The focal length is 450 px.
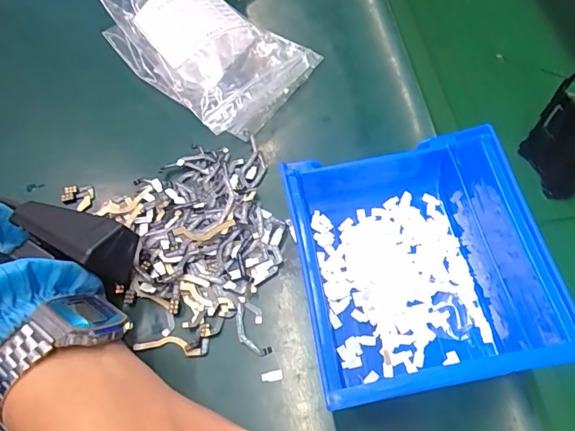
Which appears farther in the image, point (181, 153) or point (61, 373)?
point (181, 153)

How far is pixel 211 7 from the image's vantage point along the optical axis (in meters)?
0.337

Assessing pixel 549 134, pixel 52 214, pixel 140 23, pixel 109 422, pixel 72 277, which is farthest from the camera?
pixel 140 23

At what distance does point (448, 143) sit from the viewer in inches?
10.20

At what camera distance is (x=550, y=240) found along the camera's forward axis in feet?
0.933

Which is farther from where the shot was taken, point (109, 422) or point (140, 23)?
point (140, 23)

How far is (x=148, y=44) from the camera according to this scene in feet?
1.125

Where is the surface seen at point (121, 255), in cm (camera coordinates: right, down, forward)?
(-9.2, 2.3, 26.0)

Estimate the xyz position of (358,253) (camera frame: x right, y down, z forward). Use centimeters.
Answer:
(4.4, 2.3, 27.0)

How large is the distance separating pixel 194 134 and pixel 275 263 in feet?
0.367

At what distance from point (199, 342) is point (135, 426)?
7.5cm

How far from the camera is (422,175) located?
0.273 meters

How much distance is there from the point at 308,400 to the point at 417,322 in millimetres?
72

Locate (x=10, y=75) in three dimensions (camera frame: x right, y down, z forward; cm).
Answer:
(-22.0, -11.1, 38.0)

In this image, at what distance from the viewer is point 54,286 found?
233 millimetres

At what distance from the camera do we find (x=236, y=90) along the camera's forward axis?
0.316 m

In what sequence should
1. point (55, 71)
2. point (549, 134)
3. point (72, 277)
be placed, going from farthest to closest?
point (55, 71)
point (549, 134)
point (72, 277)

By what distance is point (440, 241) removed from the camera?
10.55 inches

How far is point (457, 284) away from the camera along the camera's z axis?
0.253 metres

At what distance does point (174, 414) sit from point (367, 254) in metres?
0.136

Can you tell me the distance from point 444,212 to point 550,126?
10.1 cm

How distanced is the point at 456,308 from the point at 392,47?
0.697 ft

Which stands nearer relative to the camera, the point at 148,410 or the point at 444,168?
the point at 148,410
